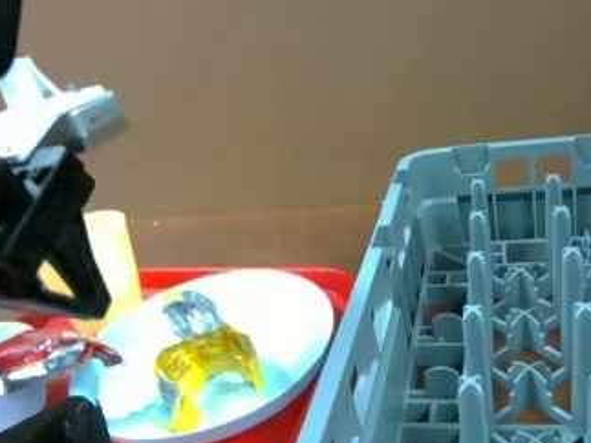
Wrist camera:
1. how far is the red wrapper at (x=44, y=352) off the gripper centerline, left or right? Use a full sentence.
With respect to the gripper tips, the lateral displacement of the red wrapper at (x=44, y=352) is 221 millimeters left.
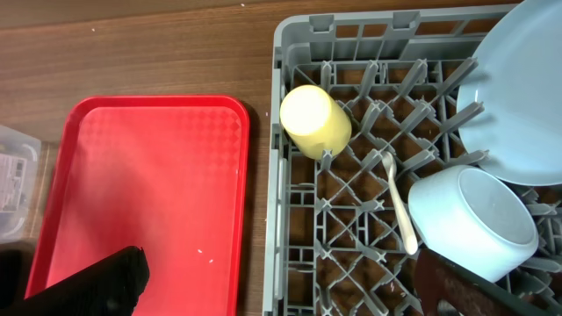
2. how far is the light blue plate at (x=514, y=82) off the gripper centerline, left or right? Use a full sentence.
With respect to the gripper tips, the lateral displacement of the light blue plate at (x=514, y=82) is 254 millimeters right.
